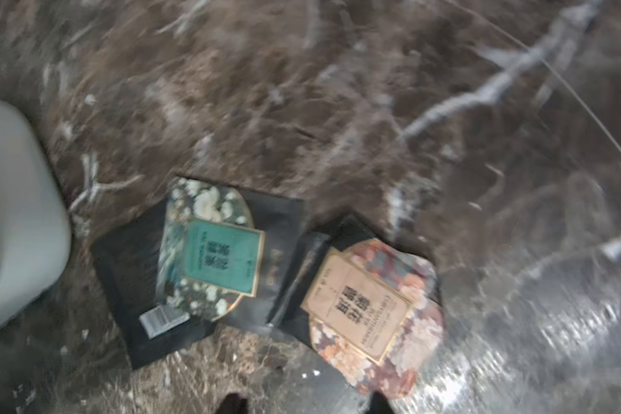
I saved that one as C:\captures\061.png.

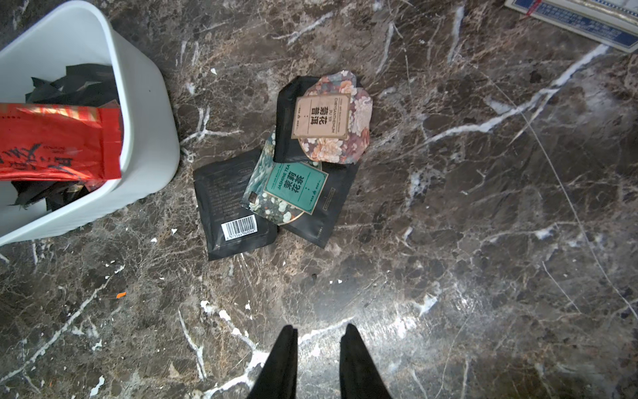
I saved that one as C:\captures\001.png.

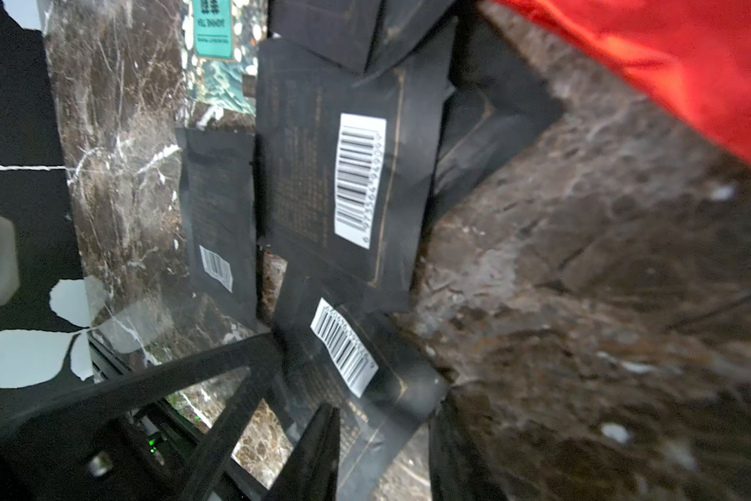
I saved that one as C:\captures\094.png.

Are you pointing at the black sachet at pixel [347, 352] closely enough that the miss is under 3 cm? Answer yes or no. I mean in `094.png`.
Yes
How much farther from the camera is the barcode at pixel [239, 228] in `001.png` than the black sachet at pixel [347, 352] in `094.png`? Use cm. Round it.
10
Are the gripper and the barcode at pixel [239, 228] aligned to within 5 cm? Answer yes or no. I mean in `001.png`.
No
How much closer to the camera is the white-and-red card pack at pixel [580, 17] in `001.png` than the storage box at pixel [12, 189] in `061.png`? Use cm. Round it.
7
